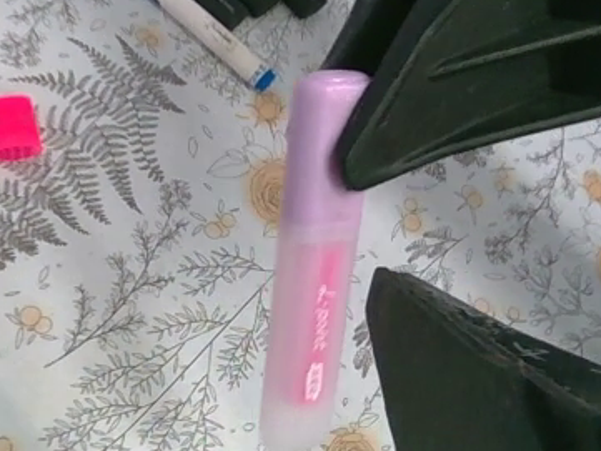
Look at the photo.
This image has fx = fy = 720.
### Work out which of the spot at pixel <541, 203> and the spot at pixel <278, 390> is closer to the camera. Return JSON.
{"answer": "spot at pixel <278, 390>"}

### Judge whether the spot at pixel <252, 237> lies more than 900 millimeters away from the camera. Return JSON.
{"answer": false}

### What's the 3D distance the spot at pixel <541, 203> to the spot at pixel <342, 112>? Give it in mm. Return JSON.
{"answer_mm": 312}

### Depth reading at the spot at pixel <283, 260>? Give it in mm. Return JSON.
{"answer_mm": 207}

### what is distance between the spot at pixel <312, 260> and the spot at pixel <252, 237>
Give it in mm. Return JSON.
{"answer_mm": 187}

### Distance from the spot at pixel <283, 260> to the spot at pixel <508, 44>? Give it in mm. Return JSON.
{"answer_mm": 83}

